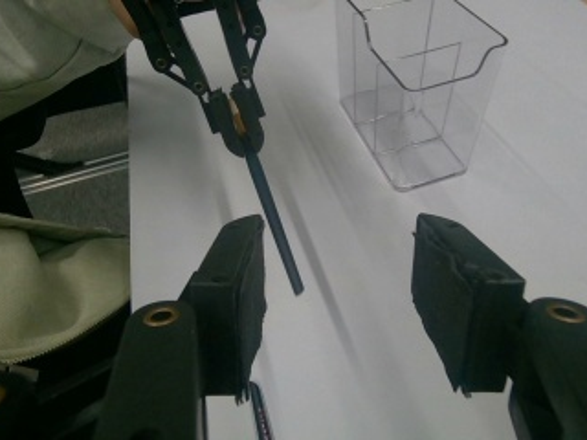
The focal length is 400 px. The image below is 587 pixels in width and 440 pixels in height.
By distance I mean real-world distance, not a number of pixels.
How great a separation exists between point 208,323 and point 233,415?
0.540 ft

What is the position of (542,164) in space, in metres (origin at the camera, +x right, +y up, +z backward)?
(0.186, 0.042, -0.291)

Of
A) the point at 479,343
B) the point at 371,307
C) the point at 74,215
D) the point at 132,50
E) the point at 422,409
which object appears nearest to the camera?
the point at 479,343

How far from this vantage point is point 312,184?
0.307 metres

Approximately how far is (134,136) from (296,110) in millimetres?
150

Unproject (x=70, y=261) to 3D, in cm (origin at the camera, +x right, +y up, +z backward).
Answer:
(-20.3, -3.8, -36.9)

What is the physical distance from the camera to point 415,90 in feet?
0.735

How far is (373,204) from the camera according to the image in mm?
288

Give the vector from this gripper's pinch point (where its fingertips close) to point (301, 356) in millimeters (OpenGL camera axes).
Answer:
(-7, -71, -114)

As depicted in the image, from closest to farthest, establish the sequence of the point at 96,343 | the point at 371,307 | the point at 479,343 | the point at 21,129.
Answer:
1. the point at 479,343
2. the point at 371,307
3. the point at 96,343
4. the point at 21,129

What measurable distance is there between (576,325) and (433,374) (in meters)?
0.166

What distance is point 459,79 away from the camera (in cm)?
22.5

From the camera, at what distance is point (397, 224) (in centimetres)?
27.4

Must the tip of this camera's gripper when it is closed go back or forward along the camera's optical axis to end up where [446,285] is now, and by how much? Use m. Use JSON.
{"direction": "back", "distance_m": 0.034}

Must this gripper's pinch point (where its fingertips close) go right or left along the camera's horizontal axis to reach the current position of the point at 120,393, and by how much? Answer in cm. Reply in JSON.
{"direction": "left", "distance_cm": 3.5}

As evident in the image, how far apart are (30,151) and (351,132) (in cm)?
157.0

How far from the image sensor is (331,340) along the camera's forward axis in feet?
0.753

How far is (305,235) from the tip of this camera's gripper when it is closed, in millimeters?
166

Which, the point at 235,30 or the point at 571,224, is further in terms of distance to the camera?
the point at 571,224

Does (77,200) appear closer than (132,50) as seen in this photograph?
No

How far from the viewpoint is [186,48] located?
0.710ft

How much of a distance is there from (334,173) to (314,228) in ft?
0.180

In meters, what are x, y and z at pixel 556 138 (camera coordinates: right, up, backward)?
(0.207, 0.064, -0.305)

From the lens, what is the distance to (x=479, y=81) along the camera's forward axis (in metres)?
0.230

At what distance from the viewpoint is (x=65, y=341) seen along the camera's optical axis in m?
0.277

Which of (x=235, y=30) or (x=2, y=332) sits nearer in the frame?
(x=235, y=30)

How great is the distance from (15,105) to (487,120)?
1.272 feet
